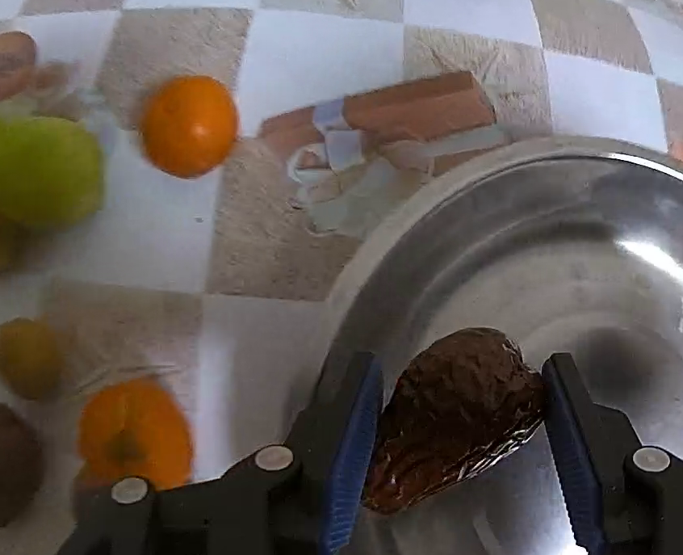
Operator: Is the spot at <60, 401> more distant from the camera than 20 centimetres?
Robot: No.
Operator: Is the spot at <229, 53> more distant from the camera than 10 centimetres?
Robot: Yes.
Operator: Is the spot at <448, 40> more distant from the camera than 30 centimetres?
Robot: No.
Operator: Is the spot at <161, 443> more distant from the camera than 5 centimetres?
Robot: Yes.
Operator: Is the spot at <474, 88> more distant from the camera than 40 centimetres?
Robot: No.
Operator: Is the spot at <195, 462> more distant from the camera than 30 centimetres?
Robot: No.
